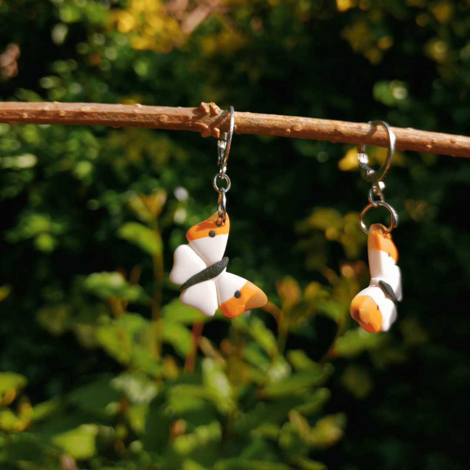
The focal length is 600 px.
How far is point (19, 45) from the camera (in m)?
0.254
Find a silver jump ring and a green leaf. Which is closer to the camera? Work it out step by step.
Silver jump ring: at (384, 205), depth ≈ 15.6 cm
Green leaf: at (298, 381), depth ≈ 20.9 cm
Depths: 15.6 < 20.9
Answer: silver jump ring
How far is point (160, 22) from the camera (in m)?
0.239
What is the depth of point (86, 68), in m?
0.240
